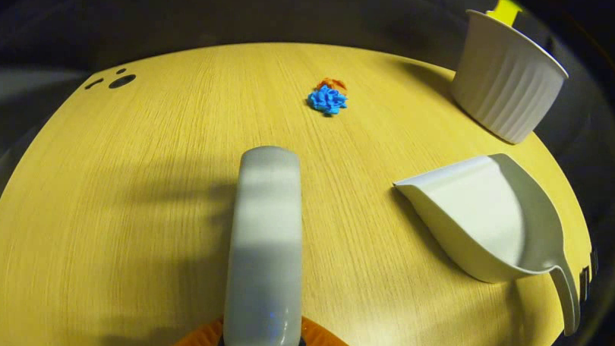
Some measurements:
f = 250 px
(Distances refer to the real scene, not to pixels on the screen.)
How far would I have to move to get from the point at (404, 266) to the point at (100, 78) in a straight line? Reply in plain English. About 61.9 centimetres.
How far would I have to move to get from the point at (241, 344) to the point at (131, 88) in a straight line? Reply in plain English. About 41.7 centimetres.
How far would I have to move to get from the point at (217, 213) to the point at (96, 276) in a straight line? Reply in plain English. About 11.9 centimetres.
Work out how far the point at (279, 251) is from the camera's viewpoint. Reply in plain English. It's about 11.1 centimetres away.
